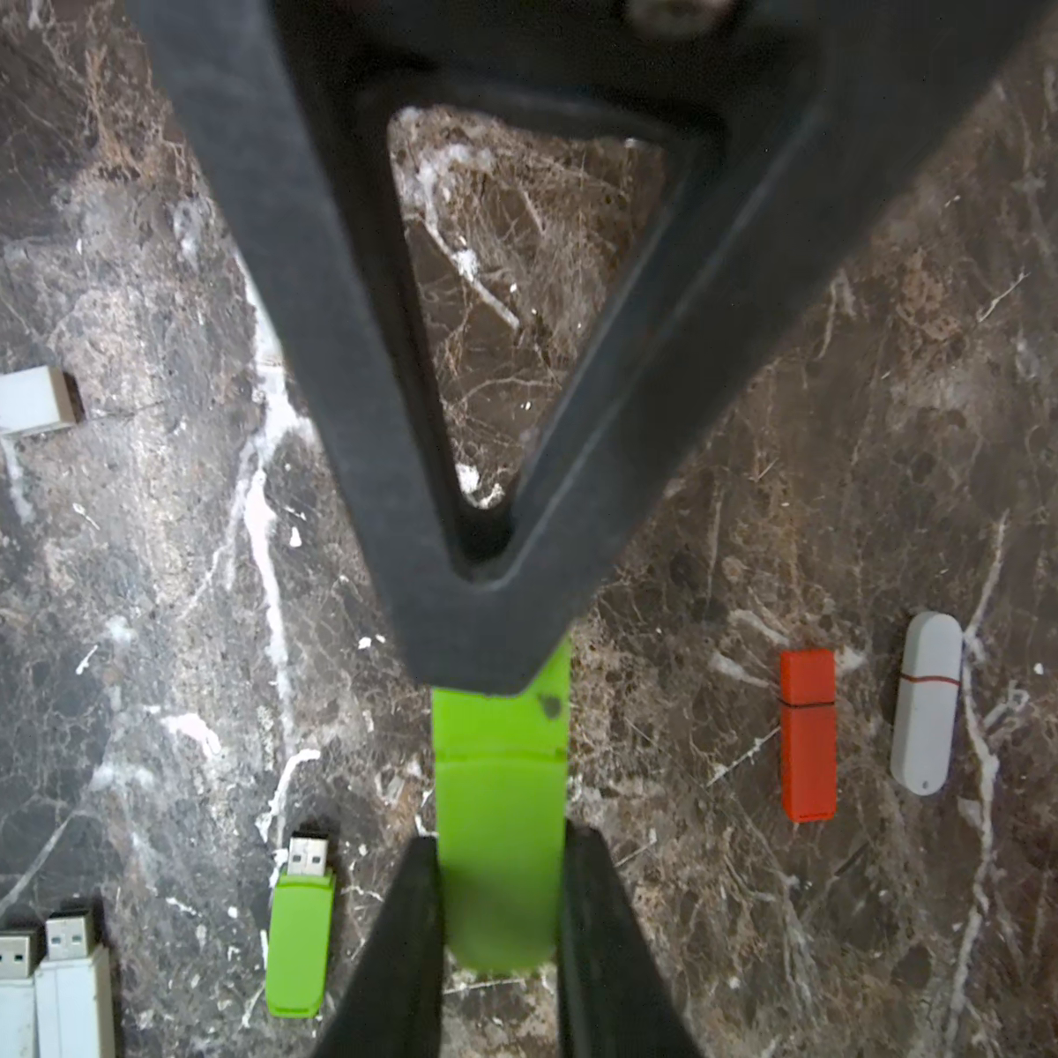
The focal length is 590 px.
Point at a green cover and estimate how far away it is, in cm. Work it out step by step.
Location: (502, 740)
Edge pixels: (437, 804), (564, 807)
Span in the image = sqrt((564 - 437)^2 + (807 - 804)^2) = 127 px
True span ≈ 1.8 cm
Distance from the camera = focal length * true span / span in the image = 590 * 1.8 / 127 = 8.4 cm
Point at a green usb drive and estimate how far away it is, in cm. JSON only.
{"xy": [303, 897], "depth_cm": 18.8}
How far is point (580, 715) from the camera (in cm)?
20.3
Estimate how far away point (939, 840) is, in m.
0.220
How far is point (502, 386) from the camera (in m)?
0.195
